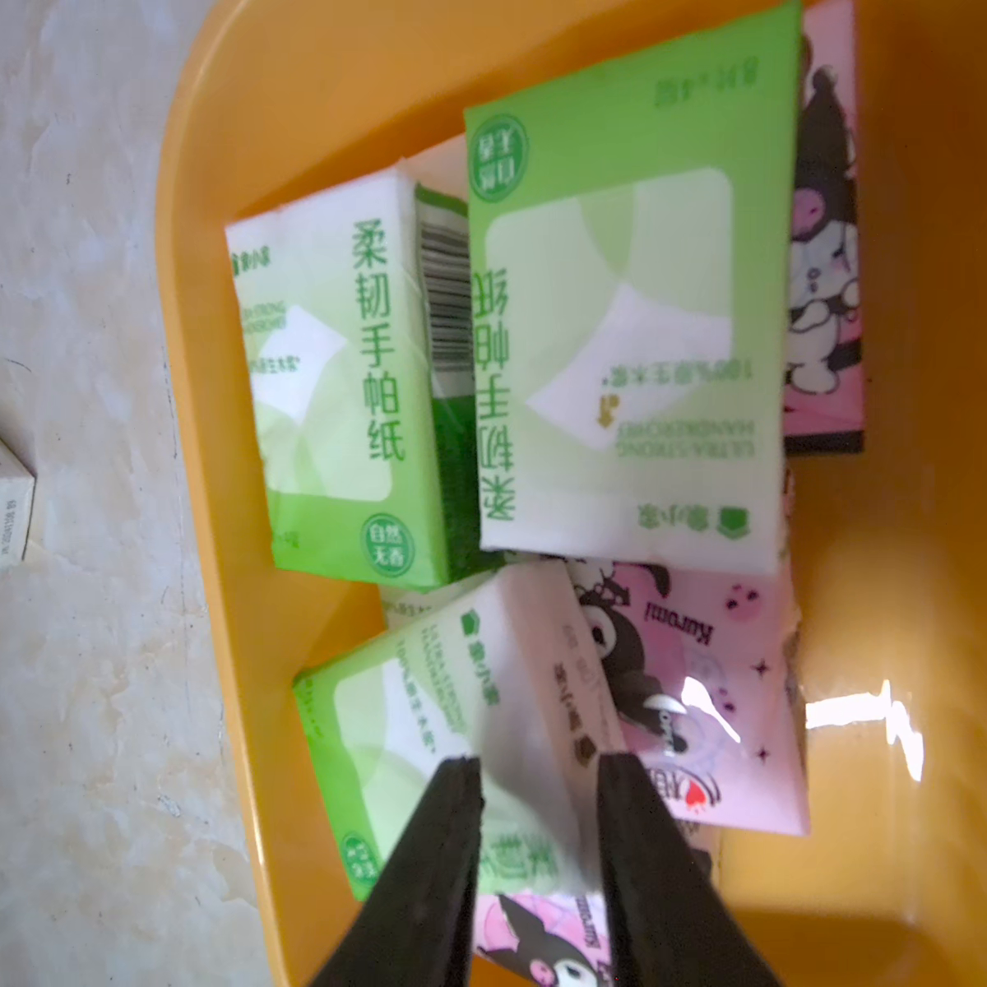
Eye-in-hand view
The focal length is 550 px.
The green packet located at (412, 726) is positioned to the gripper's left.
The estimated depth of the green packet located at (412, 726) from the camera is 12 cm.
